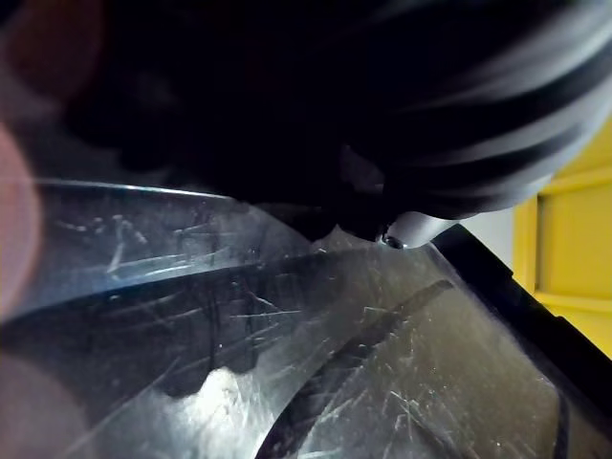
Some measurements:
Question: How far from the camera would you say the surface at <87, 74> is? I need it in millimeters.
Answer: Close to 71 mm.

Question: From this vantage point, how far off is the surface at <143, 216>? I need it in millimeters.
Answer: Maybe 86 mm.

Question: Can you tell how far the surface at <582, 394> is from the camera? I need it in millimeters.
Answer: Roughly 173 mm.

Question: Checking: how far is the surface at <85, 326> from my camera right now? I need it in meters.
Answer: I'd estimate 0.066 m.

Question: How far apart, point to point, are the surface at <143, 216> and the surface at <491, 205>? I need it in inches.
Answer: Somewhere around 3.9 in.

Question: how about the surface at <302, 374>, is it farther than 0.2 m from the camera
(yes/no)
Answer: No

